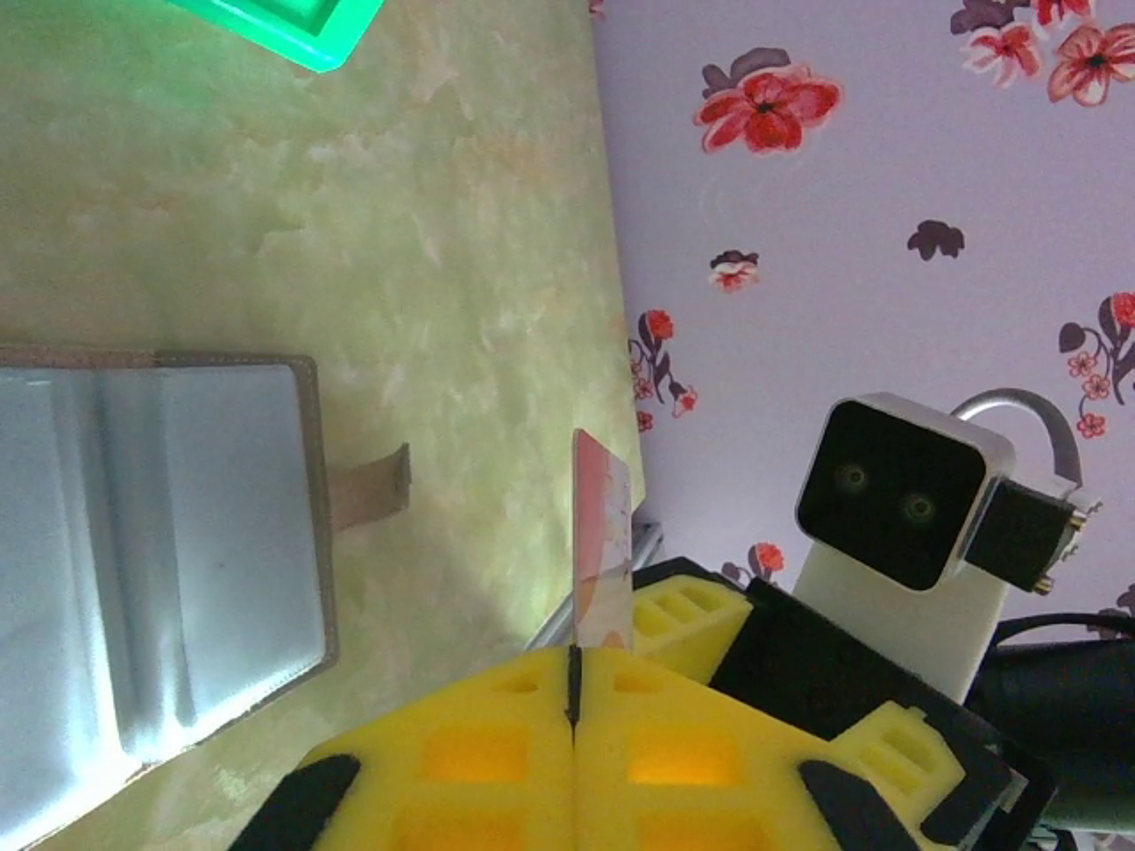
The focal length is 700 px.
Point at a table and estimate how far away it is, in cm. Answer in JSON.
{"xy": [444, 266], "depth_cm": 32.6}
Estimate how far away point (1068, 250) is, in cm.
54.4
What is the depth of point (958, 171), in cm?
55.6
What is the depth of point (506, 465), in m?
0.376
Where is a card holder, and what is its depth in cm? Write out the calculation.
Location: (158, 550)
Opposite edges: (170, 355), (170, 757)
Size in the image = 757 - 355 = 402 px
True size: about 10.0 cm
Distance from the camera = focal length * true size / size in the image = 700 * 10.0 / 402 = 17.4 cm
